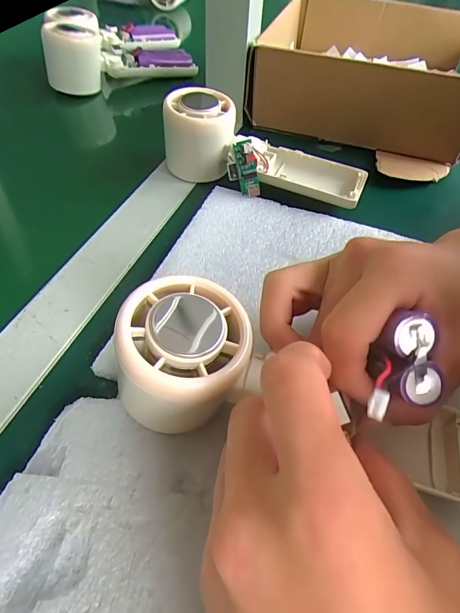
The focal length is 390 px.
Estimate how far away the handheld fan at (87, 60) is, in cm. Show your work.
Edges: (41, 37), (197, 74)
Real size ≈ 17.7 cm
Size in the image = √((197 − 41)² + (74 − 37)²) = 160 px
Depth = focal length × real size ÷ size in the image = 390 × 17.7 ÷ 160 = 43.1 cm
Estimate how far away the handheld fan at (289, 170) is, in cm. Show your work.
Edges: (164, 139), (367, 172)
Real size ≈ 15.9 cm
Size in the image = √((367 − 164)² + (172 − 139)²) = 206 px
Depth = focal length × real size ÷ size in the image = 390 × 15.9 ÷ 206 = 30.1 cm
